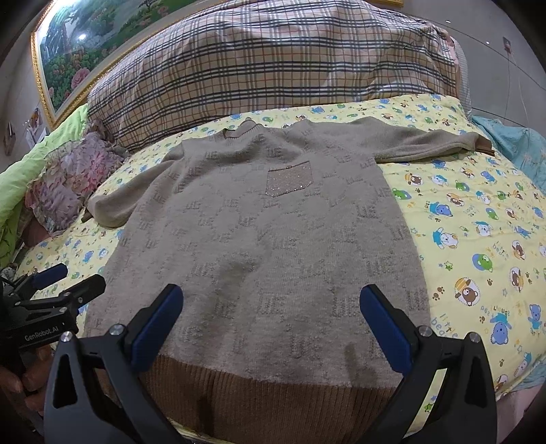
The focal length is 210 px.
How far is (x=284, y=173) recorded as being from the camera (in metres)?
0.365

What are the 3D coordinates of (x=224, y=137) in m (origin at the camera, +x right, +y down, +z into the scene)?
(-0.118, -0.221, 0.492)

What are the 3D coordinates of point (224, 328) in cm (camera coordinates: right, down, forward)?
(-4.6, 10.0, 18.2)

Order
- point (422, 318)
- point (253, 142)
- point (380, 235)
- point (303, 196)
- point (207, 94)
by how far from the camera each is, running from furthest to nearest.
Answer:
point (207, 94), point (253, 142), point (303, 196), point (380, 235), point (422, 318)

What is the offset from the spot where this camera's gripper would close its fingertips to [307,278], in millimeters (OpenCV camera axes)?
(31, 10, 51)

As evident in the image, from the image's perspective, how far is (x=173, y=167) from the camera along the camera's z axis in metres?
0.433

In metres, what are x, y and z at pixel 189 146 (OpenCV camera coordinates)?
(-0.203, -0.196, 0.467)

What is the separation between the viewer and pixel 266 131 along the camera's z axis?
41.5 centimetres

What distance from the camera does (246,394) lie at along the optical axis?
12.1cm

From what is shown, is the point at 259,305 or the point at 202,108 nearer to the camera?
the point at 259,305

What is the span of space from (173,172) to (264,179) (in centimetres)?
21.7

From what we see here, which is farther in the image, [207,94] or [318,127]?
[207,94]

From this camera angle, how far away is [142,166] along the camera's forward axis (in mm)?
538

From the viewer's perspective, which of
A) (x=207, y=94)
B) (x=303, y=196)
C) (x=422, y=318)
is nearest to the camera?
(x=422, y=318)

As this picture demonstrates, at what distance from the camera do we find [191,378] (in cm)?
13.8

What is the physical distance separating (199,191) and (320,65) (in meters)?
0.472

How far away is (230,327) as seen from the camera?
18.4 cm

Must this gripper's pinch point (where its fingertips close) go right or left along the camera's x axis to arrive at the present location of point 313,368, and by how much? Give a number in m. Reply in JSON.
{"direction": "right", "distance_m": 0.030}

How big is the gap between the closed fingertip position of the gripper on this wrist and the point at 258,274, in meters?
0.078

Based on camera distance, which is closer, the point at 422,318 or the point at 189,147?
the point at 422,318

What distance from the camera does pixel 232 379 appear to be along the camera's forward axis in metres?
0.134

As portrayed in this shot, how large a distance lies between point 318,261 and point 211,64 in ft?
1.971

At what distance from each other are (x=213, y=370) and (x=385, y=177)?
0.332 m

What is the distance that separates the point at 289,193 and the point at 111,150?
764mm

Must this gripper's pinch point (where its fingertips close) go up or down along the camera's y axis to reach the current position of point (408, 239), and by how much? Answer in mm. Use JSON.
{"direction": "up", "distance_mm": 22}

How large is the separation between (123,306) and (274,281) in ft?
0.679

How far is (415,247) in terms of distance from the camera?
16.7cm
